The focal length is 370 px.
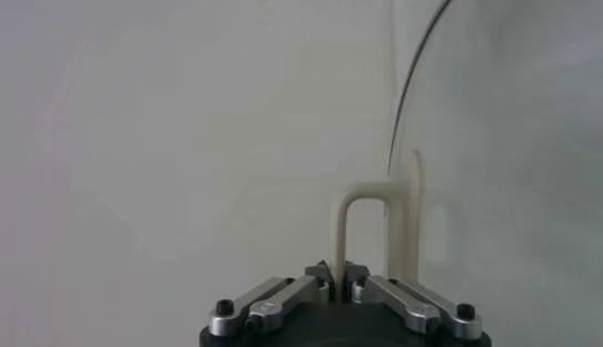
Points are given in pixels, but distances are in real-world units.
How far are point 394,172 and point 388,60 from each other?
0.173m

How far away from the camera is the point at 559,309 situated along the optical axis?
257mm

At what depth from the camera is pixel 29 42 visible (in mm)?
544

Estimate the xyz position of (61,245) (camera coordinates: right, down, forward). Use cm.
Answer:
(-37.5, 11.2, 58.7)

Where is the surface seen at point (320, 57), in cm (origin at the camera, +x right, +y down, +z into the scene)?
(3.0, -17.5, 55.4)

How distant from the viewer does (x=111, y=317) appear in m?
0.603

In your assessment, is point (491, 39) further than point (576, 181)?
Yes

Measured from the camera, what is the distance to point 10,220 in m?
0.581

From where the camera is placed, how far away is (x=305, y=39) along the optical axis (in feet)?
1.808

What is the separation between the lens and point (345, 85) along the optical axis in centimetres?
55.9

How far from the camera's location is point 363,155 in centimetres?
57.2

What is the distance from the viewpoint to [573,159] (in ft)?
0.764

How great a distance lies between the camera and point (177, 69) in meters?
0.555

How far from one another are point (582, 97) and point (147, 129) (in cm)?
53.7

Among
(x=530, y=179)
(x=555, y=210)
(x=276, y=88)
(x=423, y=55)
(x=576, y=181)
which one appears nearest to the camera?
(x=576, y=181)

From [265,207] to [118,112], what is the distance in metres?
0.262

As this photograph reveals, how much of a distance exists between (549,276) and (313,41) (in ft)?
1.419

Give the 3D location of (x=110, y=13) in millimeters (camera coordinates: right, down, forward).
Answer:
(-275, -230, 543)

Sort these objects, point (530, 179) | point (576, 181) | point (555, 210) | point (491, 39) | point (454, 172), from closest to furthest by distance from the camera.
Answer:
point (576, 181) → point (555, 210) → point (530, 179) → point (491, 39) → point (454, 172)

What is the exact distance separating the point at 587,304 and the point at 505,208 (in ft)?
0.326

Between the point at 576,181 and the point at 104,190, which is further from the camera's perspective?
the point at 104,190

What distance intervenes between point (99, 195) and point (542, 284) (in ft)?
1.928

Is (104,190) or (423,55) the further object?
(104,190)
